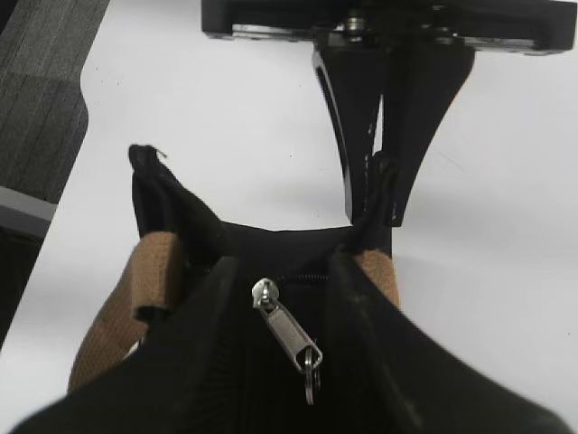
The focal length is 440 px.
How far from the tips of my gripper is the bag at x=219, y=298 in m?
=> 0.032 m
